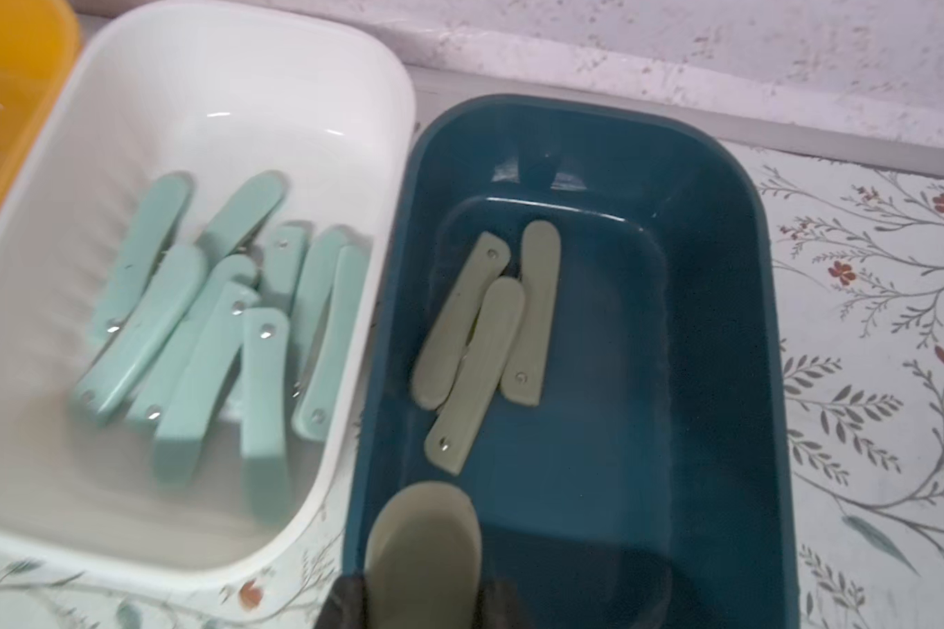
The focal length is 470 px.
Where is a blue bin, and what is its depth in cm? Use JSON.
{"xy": [625, 484], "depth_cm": 23.8}
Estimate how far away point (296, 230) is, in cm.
26.5
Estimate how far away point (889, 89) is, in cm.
31.7
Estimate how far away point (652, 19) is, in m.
0.299
